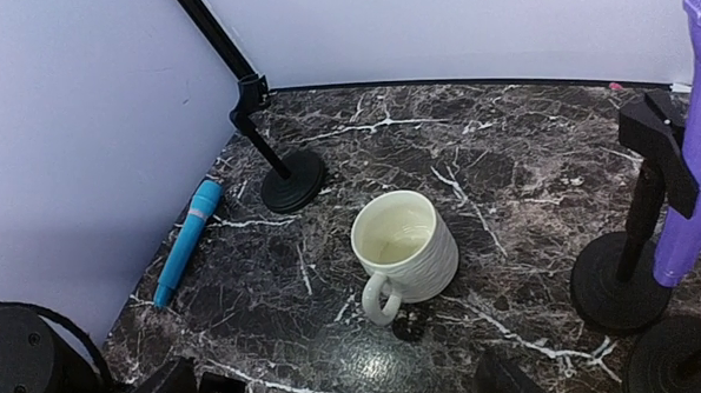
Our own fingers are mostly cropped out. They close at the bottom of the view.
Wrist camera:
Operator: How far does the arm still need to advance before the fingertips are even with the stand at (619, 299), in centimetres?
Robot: 16.1 cm
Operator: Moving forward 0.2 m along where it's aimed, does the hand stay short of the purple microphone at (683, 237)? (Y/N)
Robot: N
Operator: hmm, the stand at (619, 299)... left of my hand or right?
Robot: right
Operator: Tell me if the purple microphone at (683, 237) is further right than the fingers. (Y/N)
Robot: Y
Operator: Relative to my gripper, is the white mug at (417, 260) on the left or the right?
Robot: right
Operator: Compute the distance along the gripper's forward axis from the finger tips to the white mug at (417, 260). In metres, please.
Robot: 0.236 m
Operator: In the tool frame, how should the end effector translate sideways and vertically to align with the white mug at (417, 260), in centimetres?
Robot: 7.6 cm right, 14.2 cm down
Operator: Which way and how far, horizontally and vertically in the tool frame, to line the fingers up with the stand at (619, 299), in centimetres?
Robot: 26.5 cm right, 14.6 cm down
